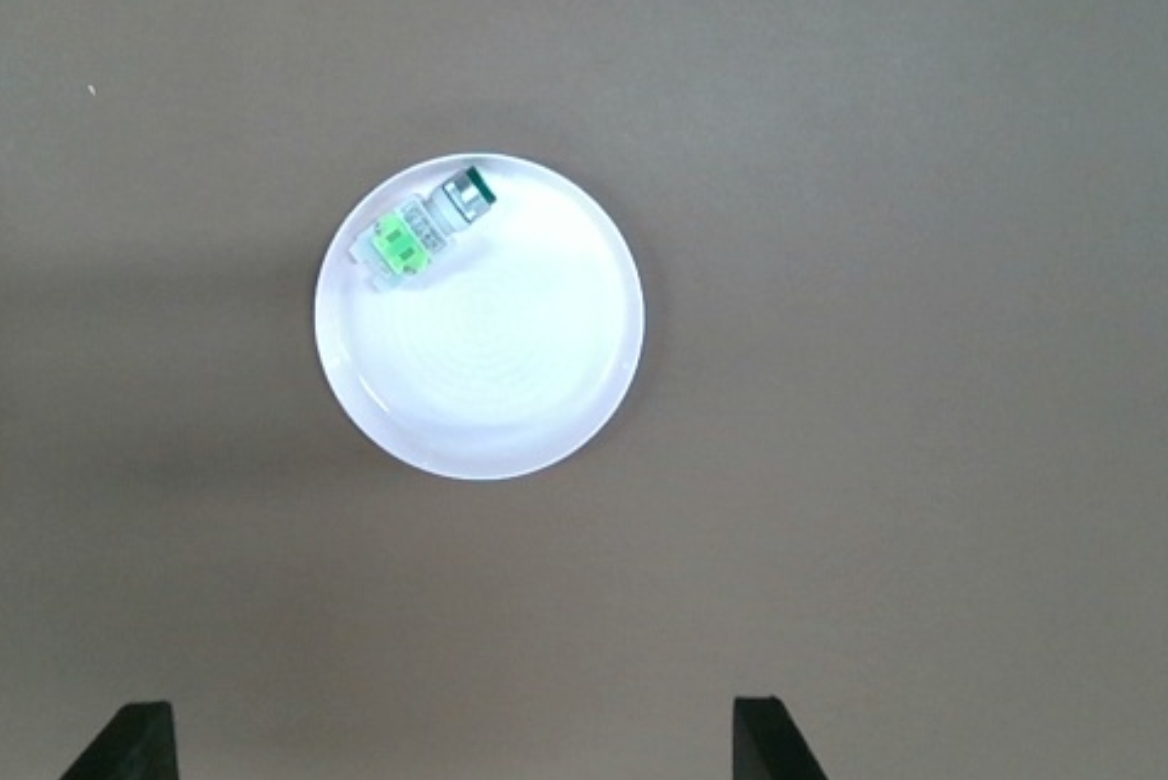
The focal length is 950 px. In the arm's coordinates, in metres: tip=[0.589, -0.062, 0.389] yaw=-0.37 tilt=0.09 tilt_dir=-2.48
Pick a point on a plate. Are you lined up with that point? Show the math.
Plate: at (487, 367)
Spot straight below the gripper: (521, 349)
Offset right in the image ≈ -0.019 m
Offset up in the image ≈ -0.011 m
Image right, in the arm's axes = (cos(yaw), sin(yaw)) = (cos(-0.37), sin(-0.37)) = (0.932, -0.362)
Image up, in the arm's axes = (-sin(yaw), cos(yaw)) = (0.362, 0.932)
Move = offset right × image right + offset up × image up = -0.019 × (0.932, -0.362) + (-0.011) × (0.362, 0.932) = (-0.022, -0.003) m
Goal = tip + move = (0.589, -0.062) + (-0.022, -0.003) = (0.567, -0.065) m
Length of the move = √((-0.022)² + (-0.003)²) = 0.022 m
Lined up (within 0.02 m)? 0.022 ≥ 0.02, so no
